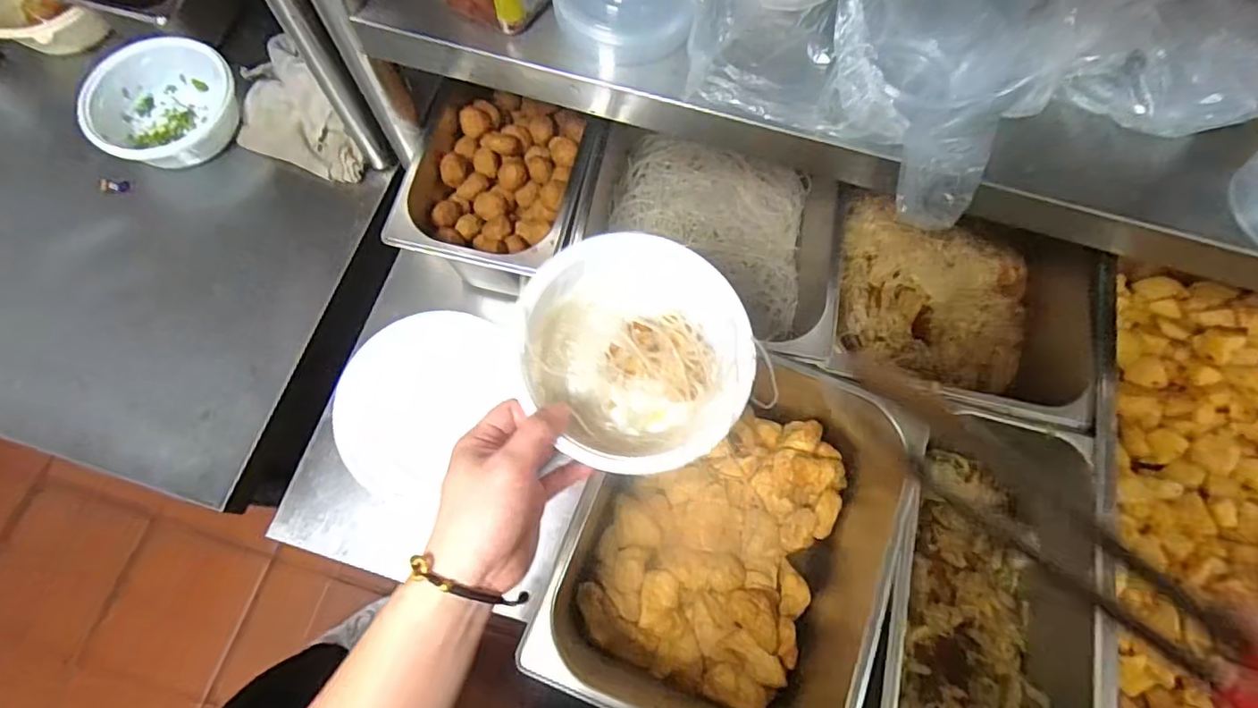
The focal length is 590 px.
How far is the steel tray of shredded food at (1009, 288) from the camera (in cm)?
62.3
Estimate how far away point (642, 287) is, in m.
0.403
